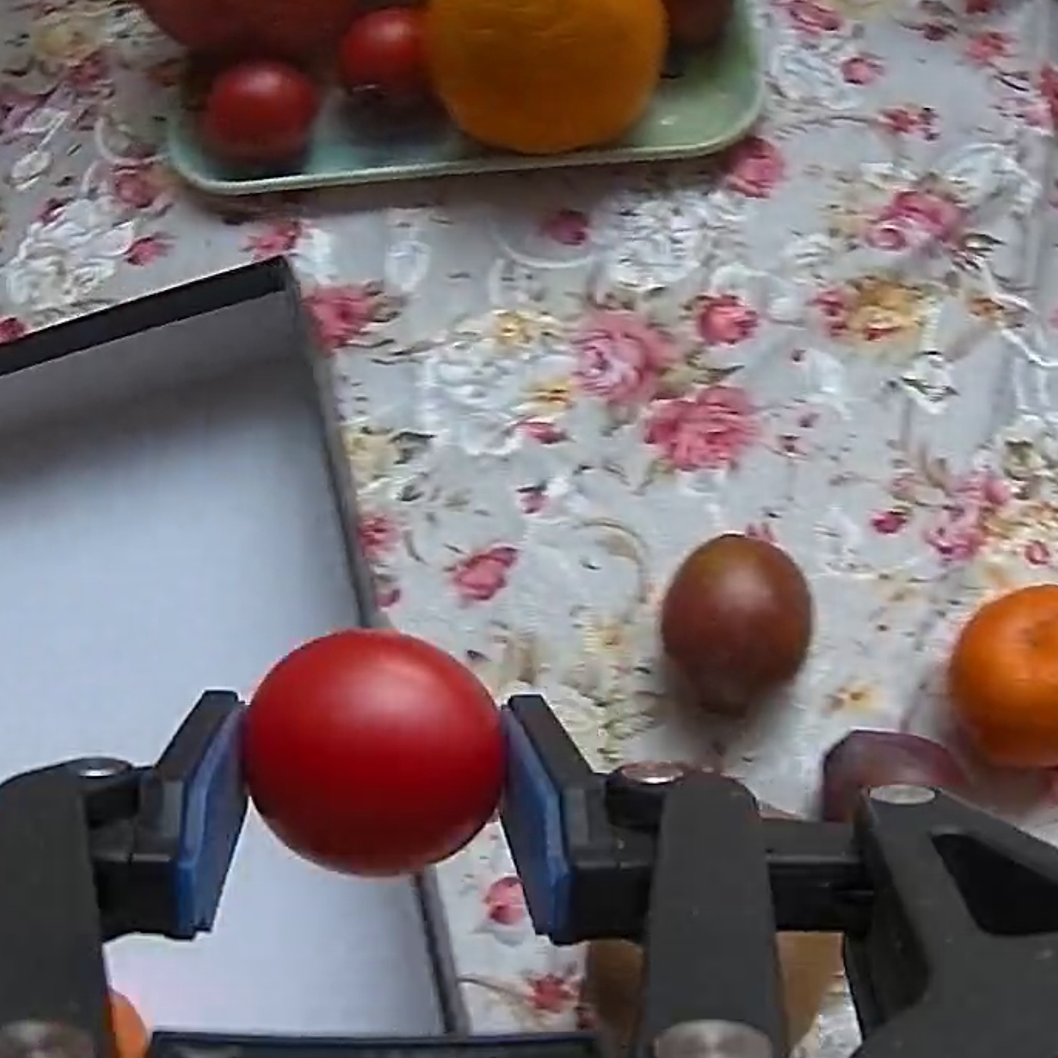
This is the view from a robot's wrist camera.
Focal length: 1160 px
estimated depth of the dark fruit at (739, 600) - 24 cm.
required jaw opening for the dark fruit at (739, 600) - 3 cm.
